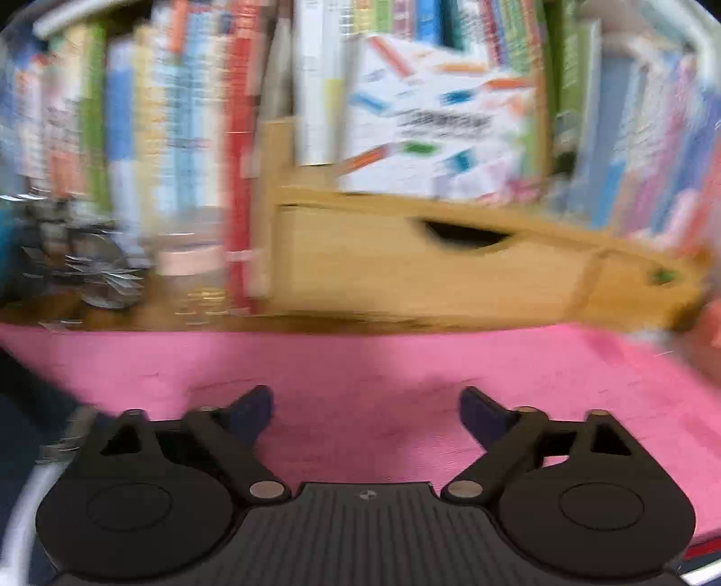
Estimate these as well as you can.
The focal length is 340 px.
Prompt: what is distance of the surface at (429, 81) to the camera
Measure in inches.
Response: 5.6 in

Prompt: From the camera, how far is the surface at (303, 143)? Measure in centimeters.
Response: 17.3 cm

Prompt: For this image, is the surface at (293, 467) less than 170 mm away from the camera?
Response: Yes

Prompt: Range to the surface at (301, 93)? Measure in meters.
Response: 0.166 m

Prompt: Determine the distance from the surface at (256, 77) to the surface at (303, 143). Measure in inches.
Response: 2.0 in

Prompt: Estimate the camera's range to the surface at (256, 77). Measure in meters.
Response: 0.148 m

